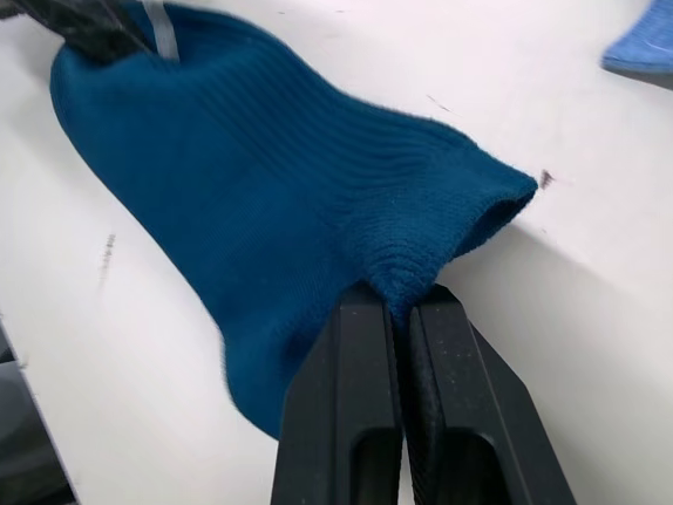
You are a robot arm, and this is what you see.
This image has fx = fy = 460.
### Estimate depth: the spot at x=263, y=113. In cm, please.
14.9 cm.

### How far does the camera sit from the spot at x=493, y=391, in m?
0.063 m.

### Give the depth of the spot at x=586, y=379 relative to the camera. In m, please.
0.121 m.

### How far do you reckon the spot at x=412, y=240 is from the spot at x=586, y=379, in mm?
72 mm.

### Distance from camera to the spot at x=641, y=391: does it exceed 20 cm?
Nope.

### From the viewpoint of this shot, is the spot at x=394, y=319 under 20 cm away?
Yep.

